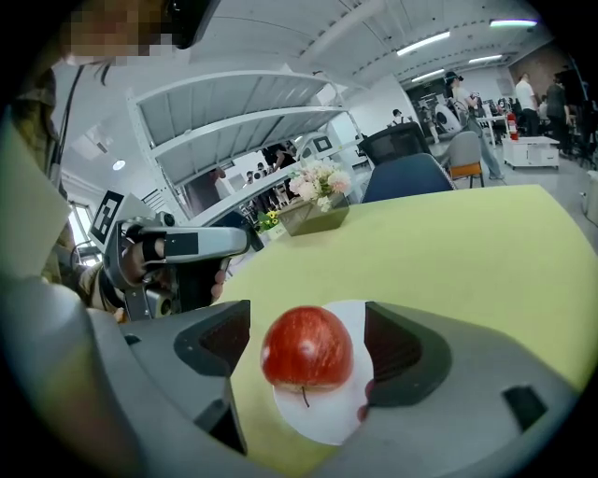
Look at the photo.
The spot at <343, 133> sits 4.67m from the camera.
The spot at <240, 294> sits 0.35m from the camera.
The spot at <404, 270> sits 0.18m from the camera.
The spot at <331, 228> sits 0.40m from the camera.
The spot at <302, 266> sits 0.32m from the camera.
